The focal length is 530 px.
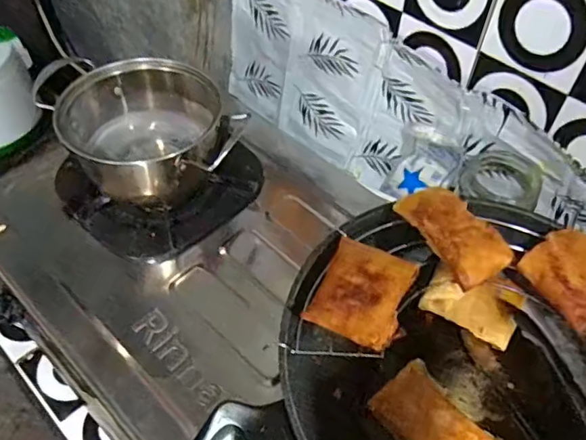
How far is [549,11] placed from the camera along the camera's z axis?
48.0 centimetres

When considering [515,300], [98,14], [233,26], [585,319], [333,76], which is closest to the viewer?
[585,319]

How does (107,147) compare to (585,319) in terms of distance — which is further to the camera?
(107,147)

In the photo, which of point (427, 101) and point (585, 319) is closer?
point (585, 319)

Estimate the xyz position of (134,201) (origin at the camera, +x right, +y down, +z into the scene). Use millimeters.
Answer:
(-182, -21, 615)

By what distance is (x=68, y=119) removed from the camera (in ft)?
1.895

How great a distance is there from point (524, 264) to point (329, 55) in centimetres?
40.2

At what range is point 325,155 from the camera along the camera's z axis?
0.804 meters

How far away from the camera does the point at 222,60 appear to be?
3.054ft

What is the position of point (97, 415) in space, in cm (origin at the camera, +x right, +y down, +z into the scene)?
(-21.6, 21.6, 59.0)

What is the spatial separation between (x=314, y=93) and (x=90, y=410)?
50.1cm

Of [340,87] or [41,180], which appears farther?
[340,87]

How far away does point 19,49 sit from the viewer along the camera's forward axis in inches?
40.92

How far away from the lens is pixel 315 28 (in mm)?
702

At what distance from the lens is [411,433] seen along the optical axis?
43.1cm

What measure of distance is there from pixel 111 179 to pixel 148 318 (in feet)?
0.545

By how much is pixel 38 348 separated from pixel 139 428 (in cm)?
21.3

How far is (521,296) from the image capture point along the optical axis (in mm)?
501

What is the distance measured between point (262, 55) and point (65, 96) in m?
0.321

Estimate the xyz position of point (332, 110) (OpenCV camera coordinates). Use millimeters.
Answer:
(57, -157, 765)

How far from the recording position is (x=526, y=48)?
508 mm

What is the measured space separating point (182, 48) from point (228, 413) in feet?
2.649

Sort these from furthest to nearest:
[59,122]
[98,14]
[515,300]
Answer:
[98,14] → [59,122] → [515,300]
